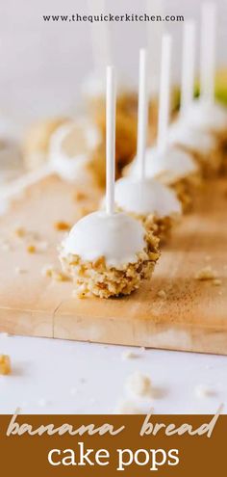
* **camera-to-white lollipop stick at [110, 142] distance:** 19.9 inches
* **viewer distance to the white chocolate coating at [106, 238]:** 19.9 inches
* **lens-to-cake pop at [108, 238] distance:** 19.9 inches
